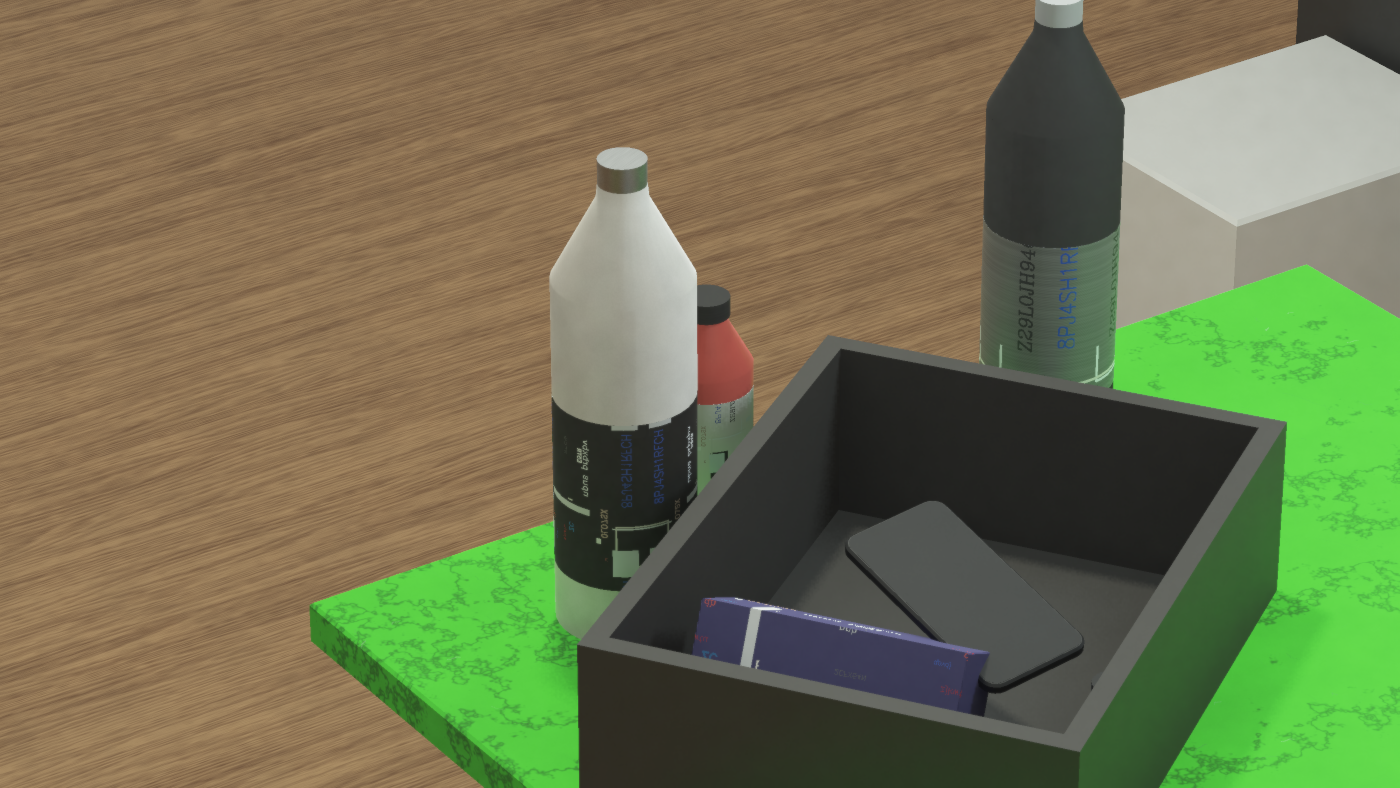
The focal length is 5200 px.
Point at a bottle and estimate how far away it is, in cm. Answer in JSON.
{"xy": [619, 390], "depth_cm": 308.6}
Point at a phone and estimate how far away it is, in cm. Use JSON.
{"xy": [964, 594], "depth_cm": 304.3}
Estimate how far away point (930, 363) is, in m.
3.238
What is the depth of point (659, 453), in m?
3.112
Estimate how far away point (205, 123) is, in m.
5.227
